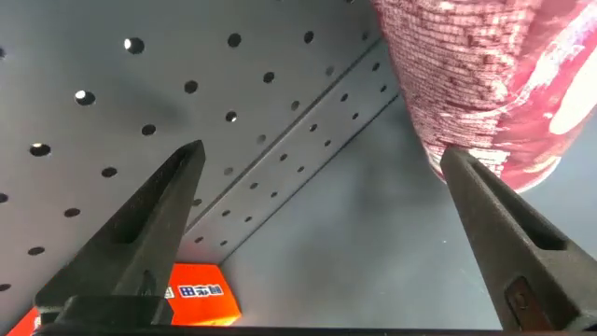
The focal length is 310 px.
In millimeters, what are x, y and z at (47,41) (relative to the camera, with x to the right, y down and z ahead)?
(-71, -37, 85)

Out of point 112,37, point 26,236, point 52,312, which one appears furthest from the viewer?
point 26,236

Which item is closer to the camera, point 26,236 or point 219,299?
point 26,236

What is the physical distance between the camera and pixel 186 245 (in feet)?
0.593

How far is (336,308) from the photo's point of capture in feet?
0.579

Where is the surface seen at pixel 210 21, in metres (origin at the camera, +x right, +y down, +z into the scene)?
(-0.030, -0.053, 0.106)

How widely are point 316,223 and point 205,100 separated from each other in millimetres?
109

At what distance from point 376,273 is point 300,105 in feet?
0.338

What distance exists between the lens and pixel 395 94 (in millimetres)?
196

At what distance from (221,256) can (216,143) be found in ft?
0.330

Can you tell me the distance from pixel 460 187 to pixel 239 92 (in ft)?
0.312

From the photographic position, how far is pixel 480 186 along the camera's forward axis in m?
0.096

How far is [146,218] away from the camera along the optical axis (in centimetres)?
8.6

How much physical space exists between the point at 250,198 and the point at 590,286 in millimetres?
152

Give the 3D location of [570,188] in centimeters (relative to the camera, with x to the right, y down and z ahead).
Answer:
(13.4, 0.8, 14.8)

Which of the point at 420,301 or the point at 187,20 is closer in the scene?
the point at 187,20

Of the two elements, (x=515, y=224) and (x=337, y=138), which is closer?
(x=515, y=224)

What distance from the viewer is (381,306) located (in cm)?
16.7

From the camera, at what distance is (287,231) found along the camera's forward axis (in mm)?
204

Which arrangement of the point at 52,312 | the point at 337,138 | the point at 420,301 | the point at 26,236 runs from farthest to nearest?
1. the point at 337,138
2. the point at 420,301
3. the point at 26,236
4. the point at 52,312

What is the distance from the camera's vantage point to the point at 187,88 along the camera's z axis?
120mm

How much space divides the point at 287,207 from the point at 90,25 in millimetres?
149

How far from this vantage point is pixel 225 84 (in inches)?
4.92
